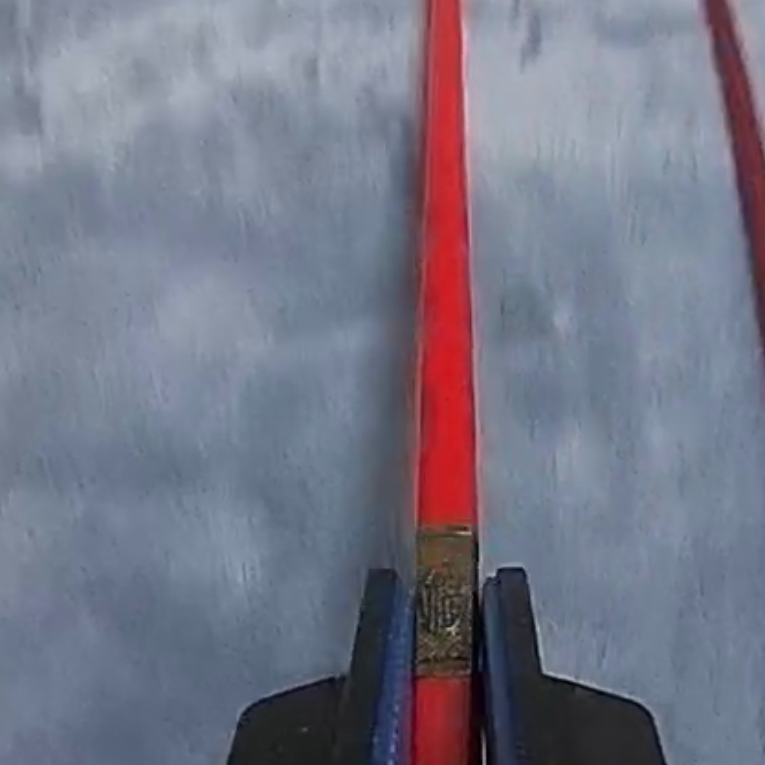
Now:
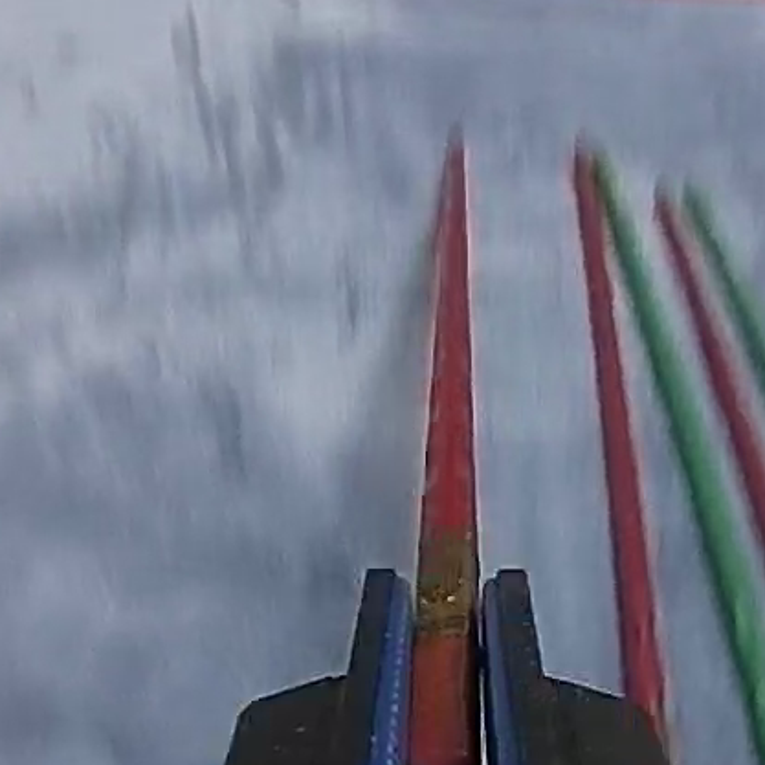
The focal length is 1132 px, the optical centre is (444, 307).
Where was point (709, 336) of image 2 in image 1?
out of view
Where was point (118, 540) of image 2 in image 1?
[270, 264]
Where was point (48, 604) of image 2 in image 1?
[185, 334]
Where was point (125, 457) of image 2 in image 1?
[279, 175]
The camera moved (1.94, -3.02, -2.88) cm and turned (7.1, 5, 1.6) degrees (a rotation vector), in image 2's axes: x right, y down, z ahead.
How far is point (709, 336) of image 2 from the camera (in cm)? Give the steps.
In image 1: out of view, so can't triangulate
Depth by eye: about 28.3 cm
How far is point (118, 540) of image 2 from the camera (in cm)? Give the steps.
In image 1: (270, 264)
Lens distortion: too large to triangulate
Depth by eye: about 22.4 cm
